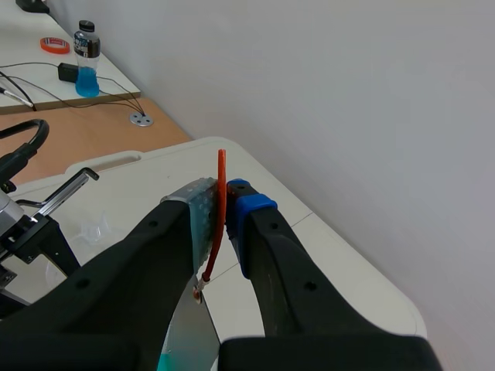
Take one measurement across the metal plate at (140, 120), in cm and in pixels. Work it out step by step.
True size ~ 7.6 cm
Edge pixels: (129, 116), (152, 123)
Size in pixels = sqrt((152 - 129)**2 + (123 - 116)**2) = 24 px
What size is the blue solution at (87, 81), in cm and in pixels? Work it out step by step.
True size ~ 9.4 cm
Edge pixels: (87, 67), (87, 97)
Size in pixels = 97 - 67 = 30 px
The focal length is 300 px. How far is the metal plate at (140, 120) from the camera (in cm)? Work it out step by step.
Depth = focal length * true size / size in pixels = 300 * 7.6 / 24 = 95.0 cm
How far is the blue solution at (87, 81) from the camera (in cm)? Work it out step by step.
Depth = focal length * true size / size in pixels = 300 * 9.4 / 30 = 94.0 cm
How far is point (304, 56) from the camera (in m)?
0.65
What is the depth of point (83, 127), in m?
0.87
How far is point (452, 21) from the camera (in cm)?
46.9
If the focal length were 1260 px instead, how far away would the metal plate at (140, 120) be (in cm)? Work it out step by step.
Depth = focal length * true size / size in pixels = 1260 * 7.6 / 24 = 399.0 cm
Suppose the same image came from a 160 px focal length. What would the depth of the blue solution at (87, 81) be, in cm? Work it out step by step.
Depth = focal length * true size / size in pixels = 160 * 9.4 / 30 = 50.1 cm
